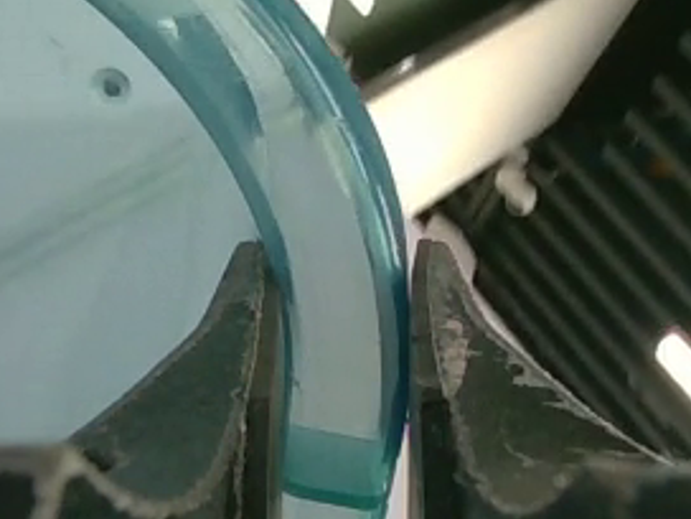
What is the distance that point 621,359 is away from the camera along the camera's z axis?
258.4cm

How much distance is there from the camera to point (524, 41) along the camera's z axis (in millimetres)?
1679

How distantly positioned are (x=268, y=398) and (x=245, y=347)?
0.045ft

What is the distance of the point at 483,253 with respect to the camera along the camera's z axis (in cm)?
278.9

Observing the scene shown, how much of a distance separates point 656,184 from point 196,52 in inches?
92.19

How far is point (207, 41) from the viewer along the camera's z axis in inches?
4.59

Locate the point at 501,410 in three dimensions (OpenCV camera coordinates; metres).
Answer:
(0.013, 0.013, 0.087)

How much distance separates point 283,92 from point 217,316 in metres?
0.028

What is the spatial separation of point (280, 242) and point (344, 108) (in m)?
0.019

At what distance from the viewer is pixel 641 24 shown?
2.129 meters

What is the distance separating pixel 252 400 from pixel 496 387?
0.023 meters

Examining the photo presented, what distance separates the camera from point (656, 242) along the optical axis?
2385 mm

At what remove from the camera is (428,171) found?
199.3cm

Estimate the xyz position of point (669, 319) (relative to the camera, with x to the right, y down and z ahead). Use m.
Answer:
(0.788, 0.141, 2.427)

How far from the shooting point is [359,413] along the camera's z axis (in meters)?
0.130

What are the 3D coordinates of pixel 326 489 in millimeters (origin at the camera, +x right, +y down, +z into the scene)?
(-2, 29, 133)

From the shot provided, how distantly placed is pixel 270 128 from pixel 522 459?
0.059 meters

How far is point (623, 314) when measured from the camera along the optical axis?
99.35 inches
